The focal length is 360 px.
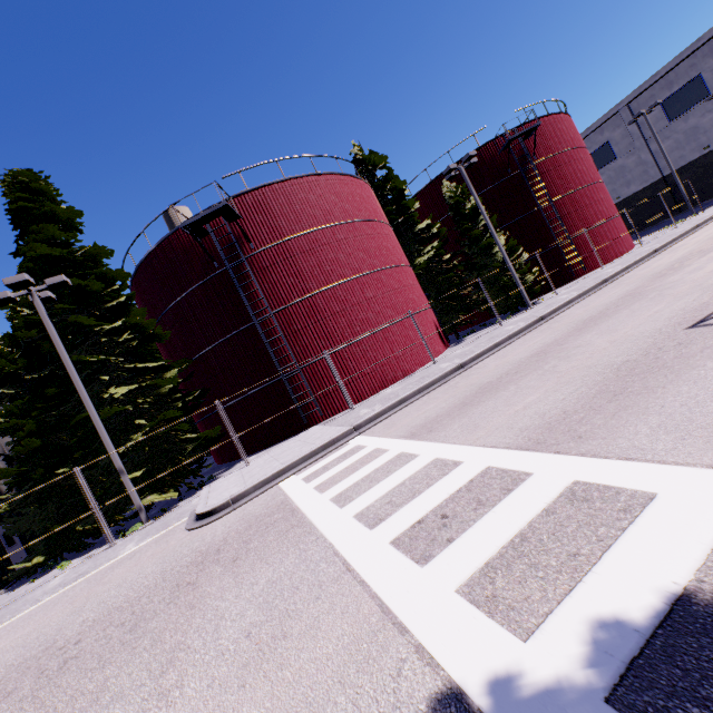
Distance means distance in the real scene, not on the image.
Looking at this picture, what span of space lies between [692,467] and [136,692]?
20.9 ft

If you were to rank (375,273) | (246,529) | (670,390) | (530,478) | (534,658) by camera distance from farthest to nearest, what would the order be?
(375,273) > (246,529) > (670,390) > (530,478) > (534,658)

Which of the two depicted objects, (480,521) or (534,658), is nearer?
(534,658)

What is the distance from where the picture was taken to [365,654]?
10.0 feet

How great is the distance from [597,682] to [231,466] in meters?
18.6

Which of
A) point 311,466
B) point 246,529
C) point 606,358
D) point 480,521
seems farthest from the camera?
point 311,466

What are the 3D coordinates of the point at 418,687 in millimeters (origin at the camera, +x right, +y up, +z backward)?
(444, -2379, -2559)

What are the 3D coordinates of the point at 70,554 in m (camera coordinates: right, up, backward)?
(-12.68, -8.78, -15.82)

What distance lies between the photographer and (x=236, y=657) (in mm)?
3834

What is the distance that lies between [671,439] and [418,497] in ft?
10.4

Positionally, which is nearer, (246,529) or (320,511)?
(320,511)

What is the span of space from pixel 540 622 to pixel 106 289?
68.3ft

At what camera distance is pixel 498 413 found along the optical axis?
7.22 meters

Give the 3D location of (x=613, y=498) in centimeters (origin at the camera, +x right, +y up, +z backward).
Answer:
(247, -137, -343)

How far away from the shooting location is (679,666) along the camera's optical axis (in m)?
1.97

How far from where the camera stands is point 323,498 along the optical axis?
7363 mm

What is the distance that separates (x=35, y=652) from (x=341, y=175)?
2221 centimetres

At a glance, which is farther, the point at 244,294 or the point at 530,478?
the point at 244,294

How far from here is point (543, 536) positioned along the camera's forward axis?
3.39 m

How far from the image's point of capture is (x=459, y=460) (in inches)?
234

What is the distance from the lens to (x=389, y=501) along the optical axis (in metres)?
5.72

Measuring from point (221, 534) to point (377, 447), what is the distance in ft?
13.8

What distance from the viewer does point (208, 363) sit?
19.1 m
